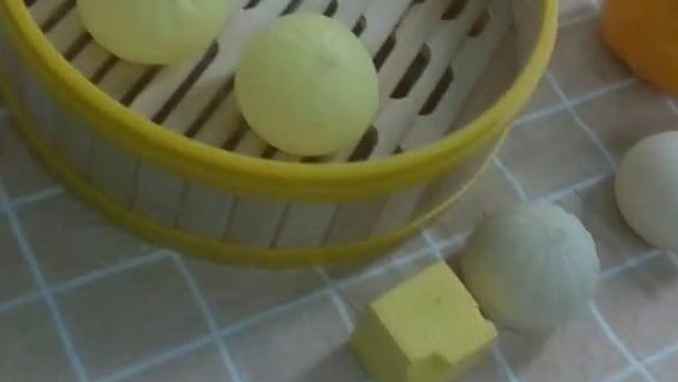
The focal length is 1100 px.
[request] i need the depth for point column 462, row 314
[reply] In this image, the depth of point column 462, row 314 is roughly 15.2 inches.
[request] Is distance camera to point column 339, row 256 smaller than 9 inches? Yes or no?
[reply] no
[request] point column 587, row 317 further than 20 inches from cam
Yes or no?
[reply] no
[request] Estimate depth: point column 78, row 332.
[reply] The camera is separated from point column 78, row 332 by 15.1 inches.
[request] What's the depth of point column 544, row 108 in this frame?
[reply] The distance between the camera and point column 544, row 108 comes out to 19.2 inches.
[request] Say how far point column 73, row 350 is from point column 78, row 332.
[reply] Measured in 3D, the distance from point column 73, row 350 to point column 78, row 332 is 0.3 inches.
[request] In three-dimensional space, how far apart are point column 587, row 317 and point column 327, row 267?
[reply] A string stretched from point column 587, row 317 to point column 327, row 267 would measure 4.1 inches.
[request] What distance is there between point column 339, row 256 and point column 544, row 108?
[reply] Point column 544, row 108 lies at a distance from point column 339, row 256 of about 5.1 inches.
